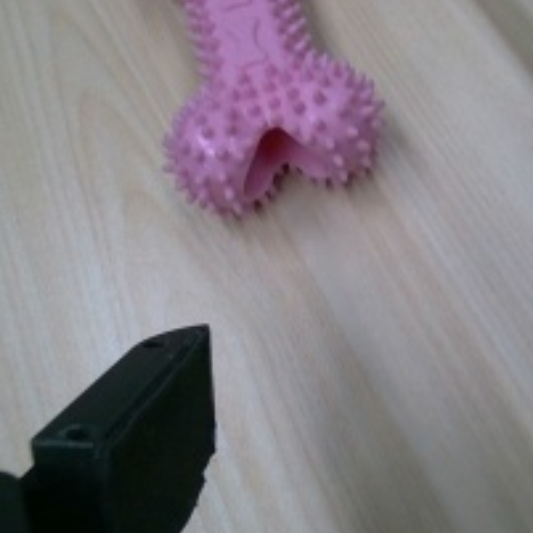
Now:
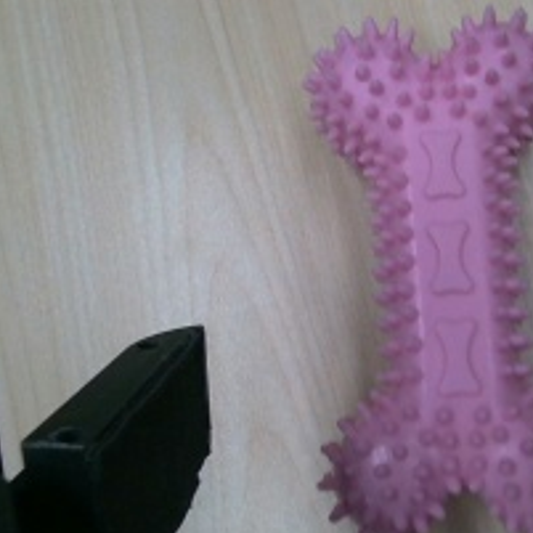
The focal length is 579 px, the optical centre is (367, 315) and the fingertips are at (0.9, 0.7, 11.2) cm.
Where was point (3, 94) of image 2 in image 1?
out of view
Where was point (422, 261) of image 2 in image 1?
out of view
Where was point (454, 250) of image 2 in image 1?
out of view
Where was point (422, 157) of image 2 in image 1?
out of view
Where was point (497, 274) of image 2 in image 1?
out of view
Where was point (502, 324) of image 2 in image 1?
[279, 17]
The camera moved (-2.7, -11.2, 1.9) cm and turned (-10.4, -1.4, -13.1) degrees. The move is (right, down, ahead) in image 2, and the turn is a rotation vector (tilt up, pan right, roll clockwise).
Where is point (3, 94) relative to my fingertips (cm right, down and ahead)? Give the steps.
In image 1: out of view, so can't triangulate
Depth by eye ≈ 16.7 cm
Right of the camera ≈ -10.6 cm
Down from the camera ≈ -6.5 cm
Offset = (right, down, depth) - fingertips = (-10.6, -6.5, 16.7) - (0.9, 0.7, 11.2) = (-11.5, -7.2, 5.5) cm
Between the fingers? no
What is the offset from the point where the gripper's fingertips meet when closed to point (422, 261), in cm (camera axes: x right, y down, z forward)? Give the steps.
In image 1: out of view, so can't triangulate
Depth by eye ≈ 12.1 cm
Right of the camera = (x - centre x) * depth / focal length = (422 - 367) * 12.1 / 579 = 1.1 cm
Down from the camera = (y - centre y) * depth / focal length = (261 - 315) * 12.1 / 579 = -1.1 cm
Offset = (right, down, depth) - fingertips = (1.1, -1.1, 12.1) - (0.9, 0.7, 11.2) = (0.2, -1.8, 0.9) cm
Between the fingers? maybe
